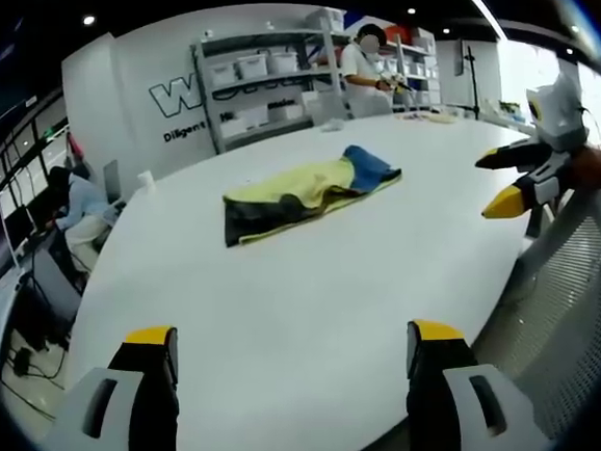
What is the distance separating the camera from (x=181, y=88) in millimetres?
1985

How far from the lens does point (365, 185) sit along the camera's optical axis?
1.420 feet

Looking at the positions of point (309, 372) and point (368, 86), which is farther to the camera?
point (368, 86)

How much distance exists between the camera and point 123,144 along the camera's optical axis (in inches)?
69.90

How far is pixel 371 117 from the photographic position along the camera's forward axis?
134.3 cm

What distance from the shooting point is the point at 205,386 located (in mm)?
153

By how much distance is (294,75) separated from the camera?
6.512 feet

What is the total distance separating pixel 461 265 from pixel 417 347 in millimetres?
208

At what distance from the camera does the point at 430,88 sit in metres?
3.156

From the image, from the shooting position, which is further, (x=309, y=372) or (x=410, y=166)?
(x=410, y=166)

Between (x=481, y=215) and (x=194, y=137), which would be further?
(x=194, y=137)

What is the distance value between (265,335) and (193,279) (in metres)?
0.152

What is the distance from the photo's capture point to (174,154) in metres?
2.243

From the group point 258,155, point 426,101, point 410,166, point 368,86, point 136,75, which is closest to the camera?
point 410,166

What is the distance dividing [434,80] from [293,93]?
3.033m

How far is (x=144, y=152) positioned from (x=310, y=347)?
275.3 cm

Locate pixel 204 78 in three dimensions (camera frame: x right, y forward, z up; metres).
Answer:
(-0.903, 1.602, 1.393)

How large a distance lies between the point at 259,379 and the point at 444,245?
276 millimetres

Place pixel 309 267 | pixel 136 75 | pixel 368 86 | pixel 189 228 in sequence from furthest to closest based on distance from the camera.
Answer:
pixel 136 75 → pixel 368 86 → pixel 189 228 → pixel 309 267

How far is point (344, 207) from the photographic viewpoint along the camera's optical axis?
1.258ft

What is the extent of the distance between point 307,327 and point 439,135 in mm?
977

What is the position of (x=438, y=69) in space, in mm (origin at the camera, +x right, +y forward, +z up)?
(2884, 3032, 3237)

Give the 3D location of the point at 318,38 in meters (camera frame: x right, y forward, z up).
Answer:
(0.270, 2.259, 2.606)
